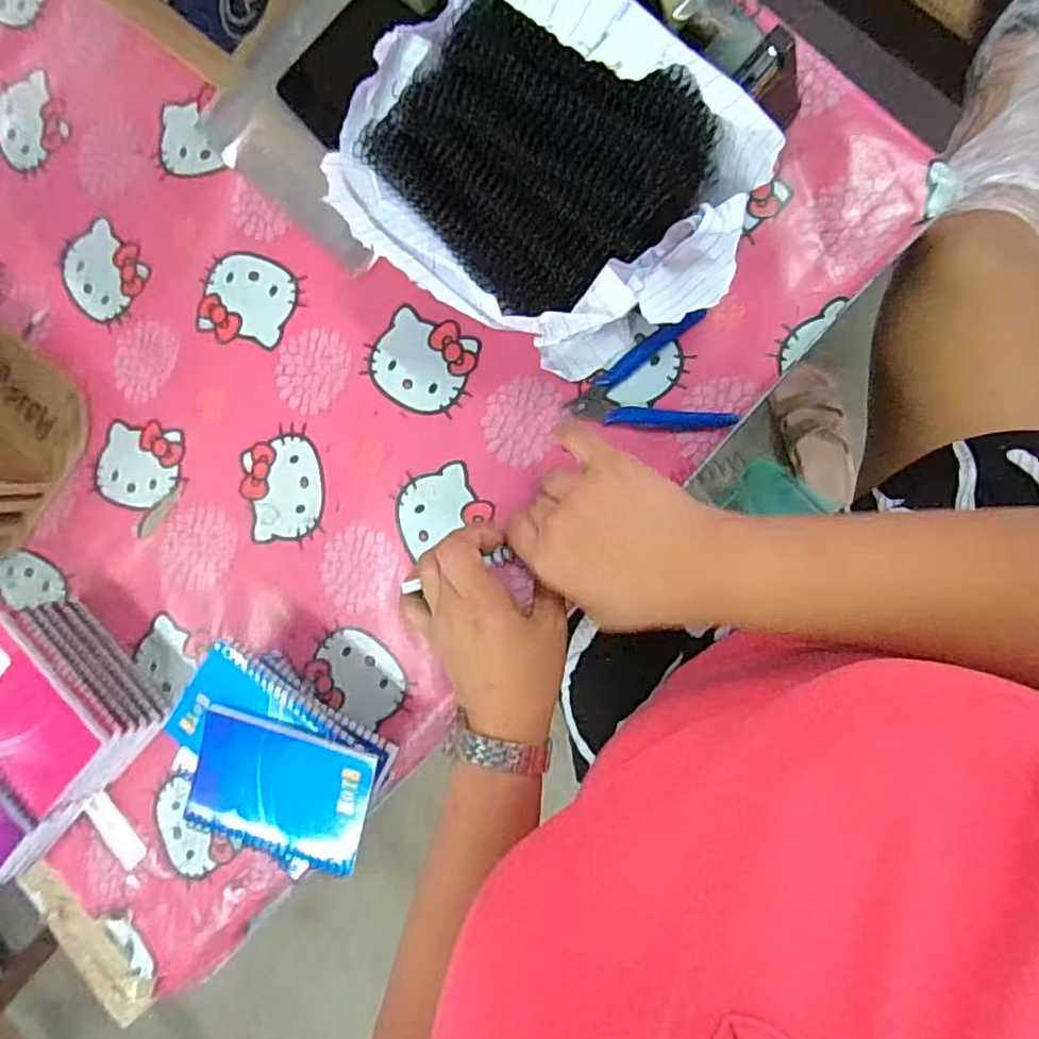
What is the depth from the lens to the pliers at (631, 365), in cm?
47.0
